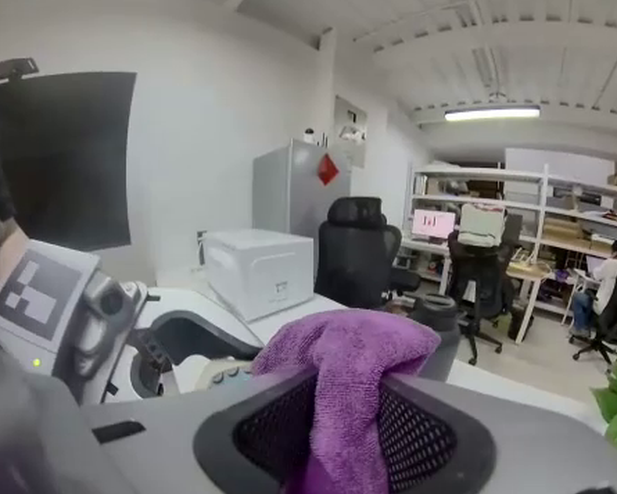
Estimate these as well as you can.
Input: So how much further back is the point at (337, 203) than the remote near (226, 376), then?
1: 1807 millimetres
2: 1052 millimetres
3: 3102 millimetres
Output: 2
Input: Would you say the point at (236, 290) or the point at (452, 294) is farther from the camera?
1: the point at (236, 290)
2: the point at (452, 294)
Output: 2
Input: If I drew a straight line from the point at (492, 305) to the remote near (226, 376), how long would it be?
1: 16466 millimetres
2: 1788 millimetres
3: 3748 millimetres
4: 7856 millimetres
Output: 2
